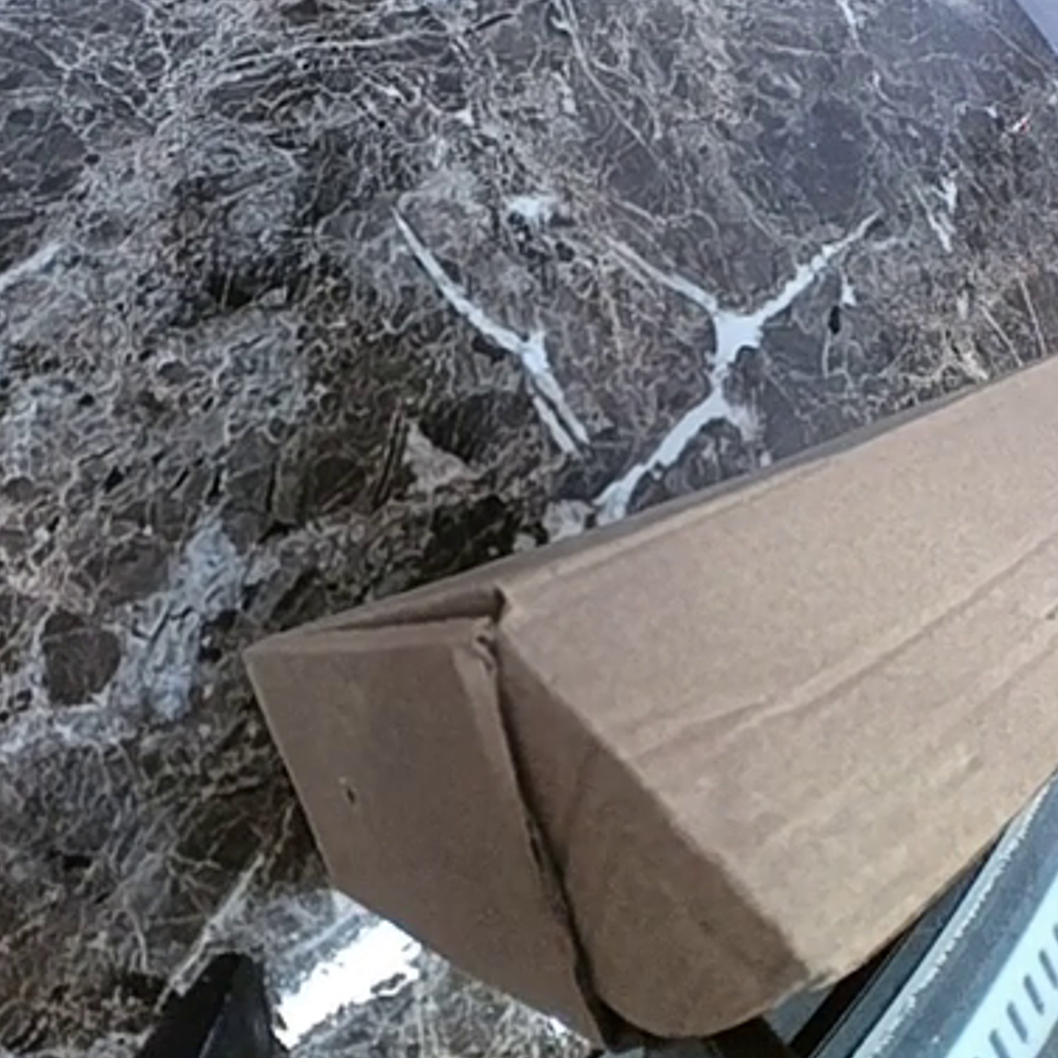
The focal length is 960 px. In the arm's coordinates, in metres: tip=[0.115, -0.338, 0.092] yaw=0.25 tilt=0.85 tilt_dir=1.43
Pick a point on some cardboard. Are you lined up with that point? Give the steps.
Cardboard: at (658, 767)
Spot straight below the gripper: (277, 920)
Offset right in the picture ~ 0.008 m
Offset up in the picture ~ 0.024 m
Picture right, in the arm's axes = (cos(yaw), sin(yaw)) = (cos(0.25), sin(0.25)) = (0.969, 0.247)
Picture up, in the arm's axes = (-sin(yaw), cos(yaw)) = (-0.247, 0.969)
Move = offset right * picture right + offset up * picture up = 0.008 * (0.969, 0.247) + 0.024 * (-0.247, 0.969) = (0.002, 0.025) m
New position = tip + move = (0.115, -0.338) + (0.002, 0.025) = (0.117, -0.313) m
Distance to move = sqrt(0.002**2 + 0.025**2) = 0.025 m
Lined up (within 0.02 m)? 0.025 >= 0.02, so no
